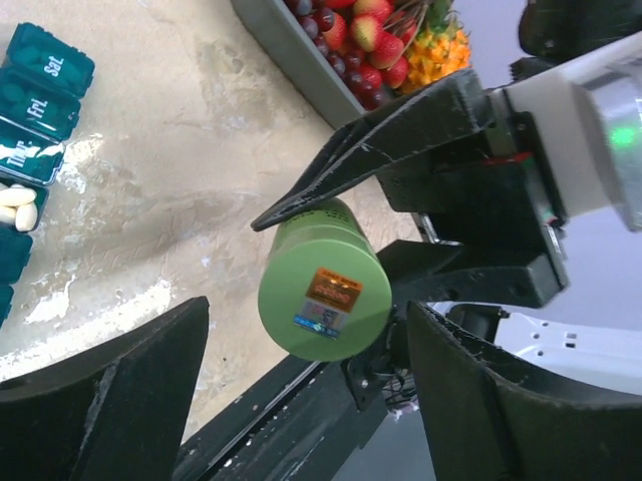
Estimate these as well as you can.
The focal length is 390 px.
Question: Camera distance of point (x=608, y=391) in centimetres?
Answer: 6.8 centimeters

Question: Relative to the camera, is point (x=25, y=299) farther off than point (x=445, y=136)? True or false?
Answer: true

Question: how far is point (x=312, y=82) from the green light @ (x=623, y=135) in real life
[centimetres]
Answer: 32.4 centimeters

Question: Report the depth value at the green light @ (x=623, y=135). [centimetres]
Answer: 9.7 centimeters

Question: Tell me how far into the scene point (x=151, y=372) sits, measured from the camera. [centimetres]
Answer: 9.8 centimeters

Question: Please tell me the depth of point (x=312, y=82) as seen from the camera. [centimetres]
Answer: 38.1 centimeters

